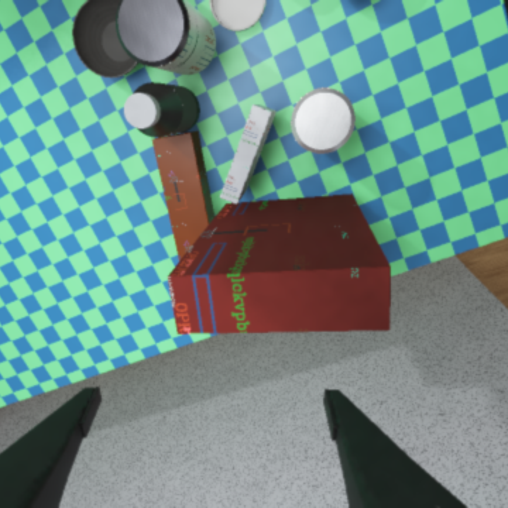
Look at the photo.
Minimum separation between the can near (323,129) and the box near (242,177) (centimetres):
2.1
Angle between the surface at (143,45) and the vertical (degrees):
90
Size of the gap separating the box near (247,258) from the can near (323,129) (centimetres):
6.3
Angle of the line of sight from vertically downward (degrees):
20
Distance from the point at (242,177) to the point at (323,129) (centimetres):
10.9
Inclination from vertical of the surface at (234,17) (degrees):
90
